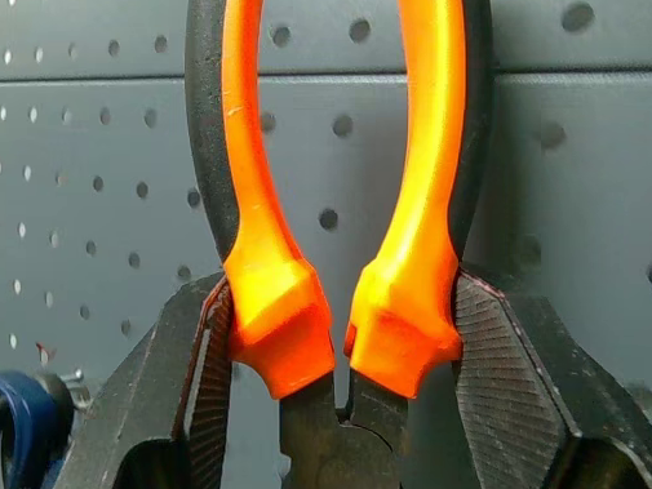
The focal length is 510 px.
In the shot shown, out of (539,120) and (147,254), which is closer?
(539,120)

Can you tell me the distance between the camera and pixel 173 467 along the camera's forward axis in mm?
60

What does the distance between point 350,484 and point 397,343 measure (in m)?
0.025

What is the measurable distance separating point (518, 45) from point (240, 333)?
0.288 ft

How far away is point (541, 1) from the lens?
0.113m

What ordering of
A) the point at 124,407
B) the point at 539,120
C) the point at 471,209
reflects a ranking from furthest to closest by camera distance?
the point at 539,120 → the point at 471,209 → the point at 124,407

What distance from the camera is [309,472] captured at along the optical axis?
0.283ft

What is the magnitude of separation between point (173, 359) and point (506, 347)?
4.7cm

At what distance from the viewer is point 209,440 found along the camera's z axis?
2.70 inches

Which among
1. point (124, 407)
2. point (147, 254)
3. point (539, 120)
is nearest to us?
point (124, 407)

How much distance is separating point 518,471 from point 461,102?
0.057m

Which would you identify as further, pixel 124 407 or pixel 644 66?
pixel 644 66

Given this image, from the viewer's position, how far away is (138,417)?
61mm

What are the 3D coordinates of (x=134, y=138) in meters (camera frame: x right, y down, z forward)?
(-0.066, -0.037, 0.173)

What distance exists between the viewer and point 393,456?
0.087 m

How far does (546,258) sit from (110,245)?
0.142 m

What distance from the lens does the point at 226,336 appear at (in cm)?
8.2

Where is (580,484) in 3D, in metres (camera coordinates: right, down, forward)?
(0.031, 0.029, 0.063)

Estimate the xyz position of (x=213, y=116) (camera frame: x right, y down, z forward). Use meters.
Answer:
(-0.017, -0.020, 0.078)

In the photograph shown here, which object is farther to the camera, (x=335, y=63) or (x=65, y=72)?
(x=65, y=72)

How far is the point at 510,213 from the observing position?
11.7 cm

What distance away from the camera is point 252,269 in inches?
3.23
